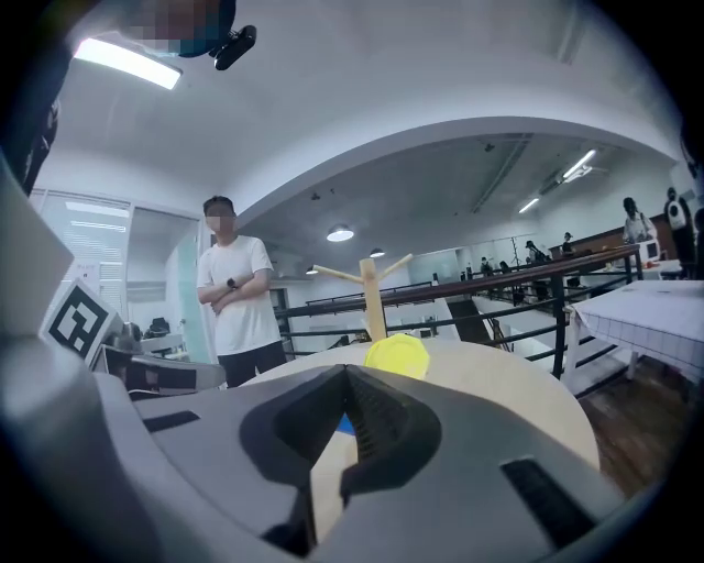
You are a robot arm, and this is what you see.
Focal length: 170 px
(1) Okay, the spot at (x=221, y=186) versus the yellow cup @ (x=397, y=356): which one's closer to the camera? Answer in a sentence.
Solution: Looking at the spot at (x=221, y=186) and the yellow cup @ (x=397, y=356), the camera sits closer to the yellow cup @ (x=397, y=356).
(2) Based on this photo, what's the distance between the yellow cup @ (x=397, y=356) and the spot at (x=338, y=235) (metres)? Answer in a sentence.
Solution: Taking depth into account, the yellow cup @ (x=397, y=356) and the spot at (x=338, y=235) are 3.03 metres apart.
(3) What's the range from the camera to the spot at (x=338, y=235) (metres)? Answer in a sentence.
Solution: In camera coordinates, the spot at (x=338, y=235) has a depth of 3.00 metres.
(4) Which one is more in the foreground, the spot at (x=471, y=305) or the spot at (x=499, y=321)? Answer in a sentence.
Solution: Looking at the spot at (x=471, y=305) and the spot at (x=499, y=321), the camera sits closer to the spot at (x=499, y=321).
(5) camera to the spot at (x=449, y=189) distance pls
(Unit: metres) Answer in a sentence.
Solution: From the lens, the spot at (x=449, y=189) is about 3.70 metres away.
